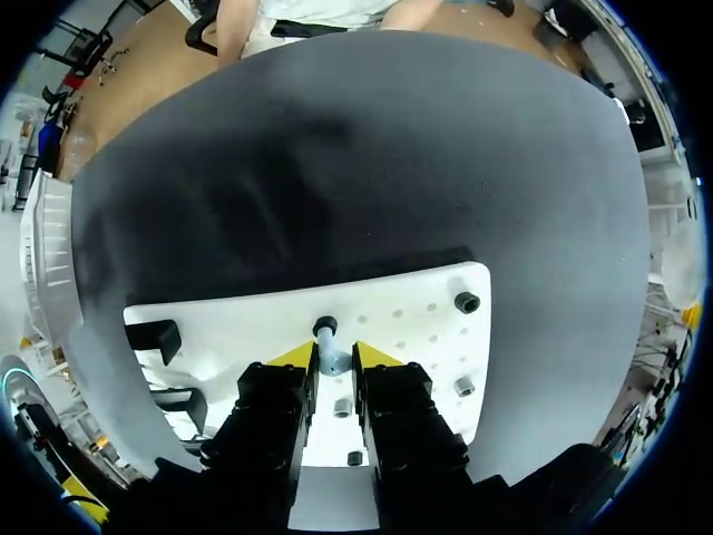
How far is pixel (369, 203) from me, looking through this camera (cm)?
About 13.1 cm.
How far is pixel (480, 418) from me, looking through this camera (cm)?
About 13.8 cm.
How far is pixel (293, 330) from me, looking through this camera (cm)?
About 13.2 cm.
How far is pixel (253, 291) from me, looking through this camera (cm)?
About 14.1 cm.
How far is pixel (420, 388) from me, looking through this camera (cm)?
About 7.4 cm.
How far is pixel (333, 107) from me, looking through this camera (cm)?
About 12.7 cm.
